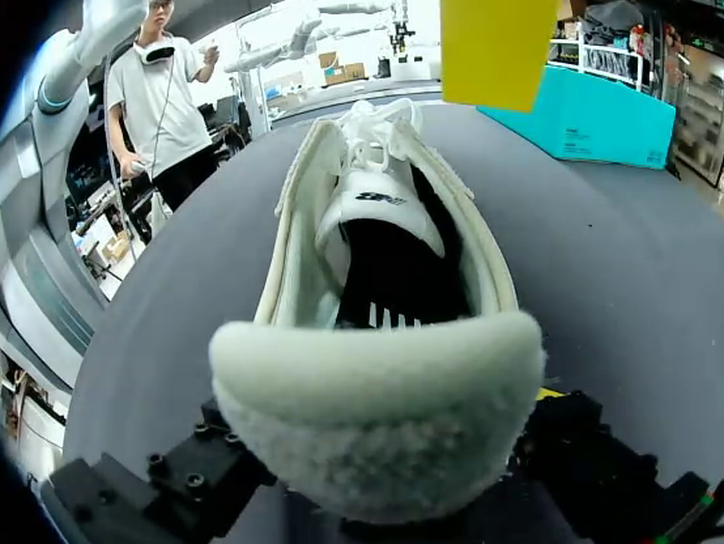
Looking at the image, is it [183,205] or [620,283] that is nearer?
[620,283]

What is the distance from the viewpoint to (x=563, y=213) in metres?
0.205

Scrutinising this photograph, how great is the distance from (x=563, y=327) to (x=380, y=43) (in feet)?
13.788

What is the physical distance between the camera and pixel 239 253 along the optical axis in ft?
0.854

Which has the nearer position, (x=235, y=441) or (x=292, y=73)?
(x=235, y=441)

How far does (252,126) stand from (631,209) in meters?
2.221

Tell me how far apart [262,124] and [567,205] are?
209.4cm

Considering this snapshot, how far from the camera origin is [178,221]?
15.51 inches

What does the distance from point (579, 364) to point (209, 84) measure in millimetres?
2962

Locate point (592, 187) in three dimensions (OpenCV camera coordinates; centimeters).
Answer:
(27.1, -10.7, 23.1)

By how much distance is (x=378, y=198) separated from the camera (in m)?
0.111

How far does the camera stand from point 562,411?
5.4 centimetres

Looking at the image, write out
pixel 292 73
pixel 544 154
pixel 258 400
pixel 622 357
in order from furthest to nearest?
pixel 292 73, pixel 544 154, pixel 622 357, pixel 258 400

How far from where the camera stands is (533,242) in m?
0.186

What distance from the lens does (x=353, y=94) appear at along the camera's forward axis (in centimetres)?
123.0

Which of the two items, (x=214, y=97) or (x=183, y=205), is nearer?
(x=183, y=205)

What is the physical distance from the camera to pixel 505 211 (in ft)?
0.732

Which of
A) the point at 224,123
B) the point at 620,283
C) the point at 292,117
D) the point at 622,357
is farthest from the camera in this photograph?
the point at 224,123

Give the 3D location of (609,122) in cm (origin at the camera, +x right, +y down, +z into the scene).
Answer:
(34.8, -23.0, 23.1)

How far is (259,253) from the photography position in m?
0.251

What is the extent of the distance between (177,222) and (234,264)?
0.259 m

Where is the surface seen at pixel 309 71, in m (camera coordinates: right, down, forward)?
(-0.892, -2.896, 3.174)
